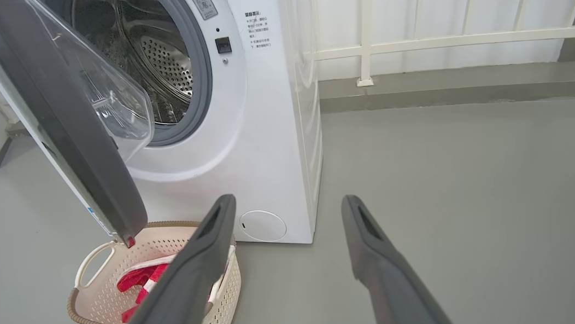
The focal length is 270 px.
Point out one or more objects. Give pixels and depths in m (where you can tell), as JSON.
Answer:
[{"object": "grey-blue rubber gasket", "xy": [199, 72], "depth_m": 0.452}, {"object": "perforated steel drum", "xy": [163, 63]}]

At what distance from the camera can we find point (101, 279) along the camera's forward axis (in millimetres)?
523

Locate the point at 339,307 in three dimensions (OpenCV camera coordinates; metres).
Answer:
(0.103, 0.289, 0.514)

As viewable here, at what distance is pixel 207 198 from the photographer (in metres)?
0.597

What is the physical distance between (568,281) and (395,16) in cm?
110.4

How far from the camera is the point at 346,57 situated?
1311 millimetres

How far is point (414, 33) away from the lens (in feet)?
3.967

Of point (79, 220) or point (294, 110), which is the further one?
point (79, 220)

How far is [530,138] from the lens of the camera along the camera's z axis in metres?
0.877

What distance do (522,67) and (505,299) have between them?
1131 mm

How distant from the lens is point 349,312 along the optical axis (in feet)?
1.655

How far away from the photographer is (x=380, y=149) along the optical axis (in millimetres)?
973

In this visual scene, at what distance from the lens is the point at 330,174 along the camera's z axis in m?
0.890

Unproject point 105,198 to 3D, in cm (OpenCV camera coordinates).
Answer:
(-17.7, 3.6, 25.1)

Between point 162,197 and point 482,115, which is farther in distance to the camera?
point 482,115

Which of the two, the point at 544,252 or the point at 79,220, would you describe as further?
the point at 79,220

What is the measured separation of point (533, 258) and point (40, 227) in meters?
1.453

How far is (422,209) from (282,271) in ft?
1.312
